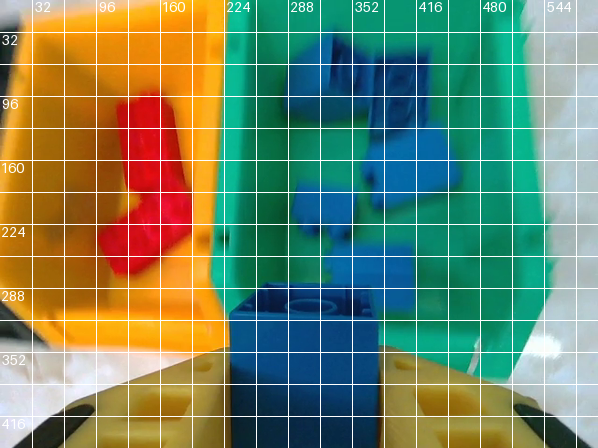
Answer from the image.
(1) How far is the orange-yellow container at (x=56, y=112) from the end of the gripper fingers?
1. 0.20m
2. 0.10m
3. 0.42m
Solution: 1
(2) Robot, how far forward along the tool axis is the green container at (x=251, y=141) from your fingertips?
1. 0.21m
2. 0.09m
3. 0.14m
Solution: 2
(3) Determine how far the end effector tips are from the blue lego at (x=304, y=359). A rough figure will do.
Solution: 0.02m.
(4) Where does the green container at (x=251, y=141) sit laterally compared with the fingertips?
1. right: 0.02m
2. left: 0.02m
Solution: 2
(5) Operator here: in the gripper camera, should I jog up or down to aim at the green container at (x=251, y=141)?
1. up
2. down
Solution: 1
